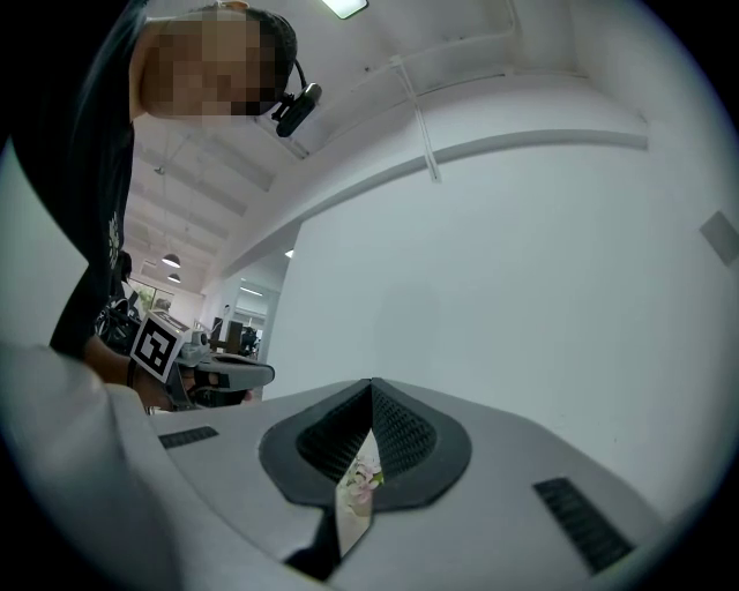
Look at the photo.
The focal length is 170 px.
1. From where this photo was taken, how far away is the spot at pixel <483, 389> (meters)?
Roughly 0.386 meters.
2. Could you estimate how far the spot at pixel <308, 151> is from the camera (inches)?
Roughly 70.2 inches.
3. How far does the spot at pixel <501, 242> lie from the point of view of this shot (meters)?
Roughly 0.467 meters.
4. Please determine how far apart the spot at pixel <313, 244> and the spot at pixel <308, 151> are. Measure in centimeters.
Roughly 171.6 centimeters.
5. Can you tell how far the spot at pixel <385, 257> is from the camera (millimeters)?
Roughly 706 millimeters.
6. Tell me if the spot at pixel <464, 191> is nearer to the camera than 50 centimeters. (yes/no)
No.
